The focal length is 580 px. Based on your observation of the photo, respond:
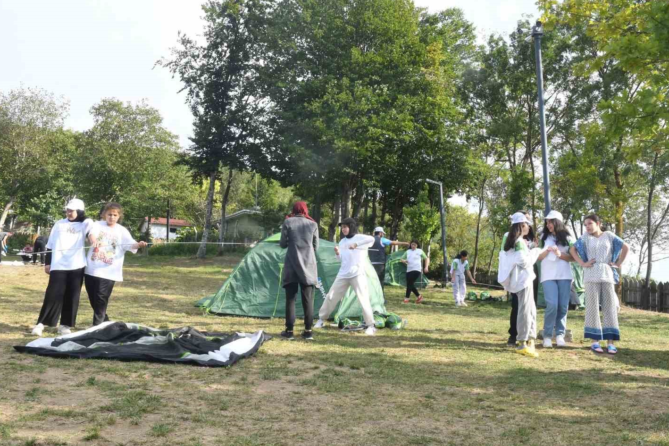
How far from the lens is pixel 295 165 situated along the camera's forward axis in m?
29.9

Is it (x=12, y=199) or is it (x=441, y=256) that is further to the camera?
(x=12, y=199)

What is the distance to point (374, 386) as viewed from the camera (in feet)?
18.2

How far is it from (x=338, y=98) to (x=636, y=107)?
2135 centimetres

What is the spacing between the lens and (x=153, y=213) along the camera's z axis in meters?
47.7

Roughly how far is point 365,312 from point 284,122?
67.9ft

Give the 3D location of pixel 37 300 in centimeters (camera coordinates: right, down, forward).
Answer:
(-599, 157, 1191)

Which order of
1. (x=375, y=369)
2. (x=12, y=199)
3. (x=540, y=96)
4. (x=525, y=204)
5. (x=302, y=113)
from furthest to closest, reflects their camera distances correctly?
(x=12, y=199), (x=302, y=113), (x=525, y=204), (x=540, y=96), (x=375, y=369)

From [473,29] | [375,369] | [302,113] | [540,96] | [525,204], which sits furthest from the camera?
[473,29]

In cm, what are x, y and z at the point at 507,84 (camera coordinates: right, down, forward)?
(736, -589, 2443)

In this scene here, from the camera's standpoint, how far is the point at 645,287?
2067 cm

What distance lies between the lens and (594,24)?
11027 millimetres

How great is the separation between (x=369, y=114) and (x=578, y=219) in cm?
1029

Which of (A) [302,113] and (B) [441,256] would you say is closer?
(A) [302,113]

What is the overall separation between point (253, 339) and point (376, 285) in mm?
4200

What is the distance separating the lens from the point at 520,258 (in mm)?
7826

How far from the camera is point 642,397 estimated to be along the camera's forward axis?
207 inches

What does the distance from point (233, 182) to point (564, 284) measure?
62.3 metres

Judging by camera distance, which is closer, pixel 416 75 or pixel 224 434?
pixel 224 434

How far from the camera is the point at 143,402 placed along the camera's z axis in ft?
15.3

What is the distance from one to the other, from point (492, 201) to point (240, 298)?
31710 millimetres

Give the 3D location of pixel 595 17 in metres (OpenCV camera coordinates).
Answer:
(5.58, -4.39, 12.17)

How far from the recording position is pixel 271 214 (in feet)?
155
